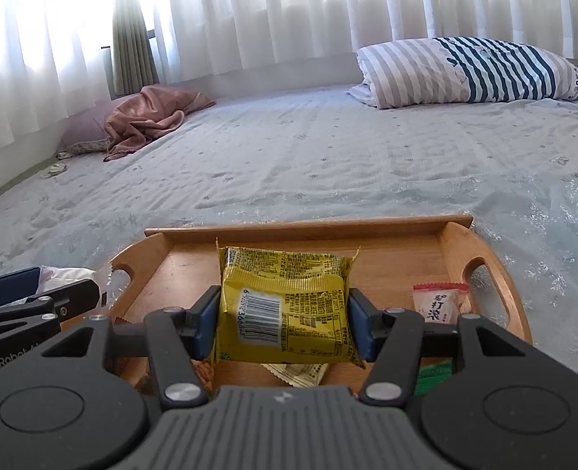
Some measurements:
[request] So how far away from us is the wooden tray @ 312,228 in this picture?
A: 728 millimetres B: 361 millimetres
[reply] B
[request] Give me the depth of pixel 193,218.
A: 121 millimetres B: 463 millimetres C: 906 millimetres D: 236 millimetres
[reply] B
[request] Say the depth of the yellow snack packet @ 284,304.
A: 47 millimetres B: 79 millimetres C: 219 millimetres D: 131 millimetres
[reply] D
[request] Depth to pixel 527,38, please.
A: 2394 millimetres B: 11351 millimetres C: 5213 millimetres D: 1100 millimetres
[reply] D
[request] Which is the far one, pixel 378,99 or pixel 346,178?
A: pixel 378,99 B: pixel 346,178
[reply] A
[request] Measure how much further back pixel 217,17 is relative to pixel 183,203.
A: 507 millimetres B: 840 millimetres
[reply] B
